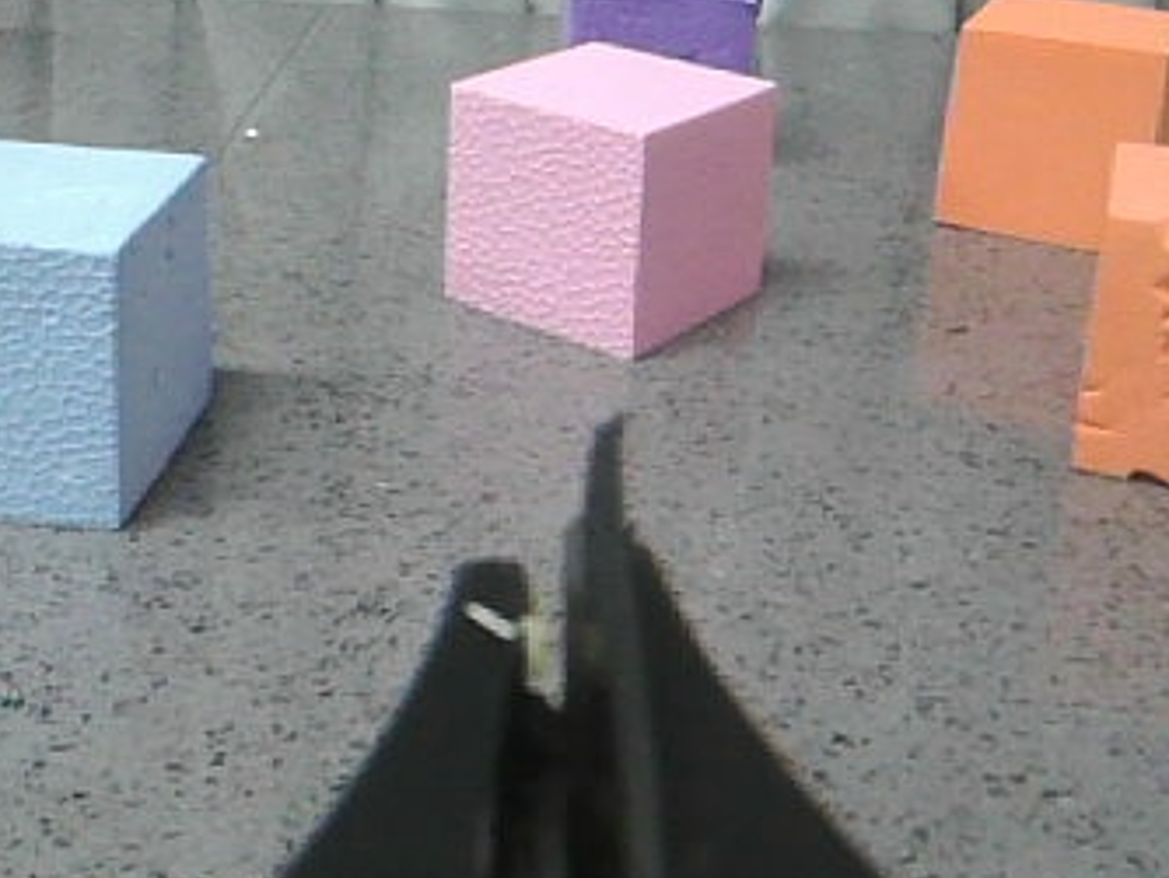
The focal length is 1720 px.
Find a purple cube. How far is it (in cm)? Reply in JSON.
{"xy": [691, 12], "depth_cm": 54.7}
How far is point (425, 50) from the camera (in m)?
0.70
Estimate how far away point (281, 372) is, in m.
0.41
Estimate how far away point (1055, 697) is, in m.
0.30
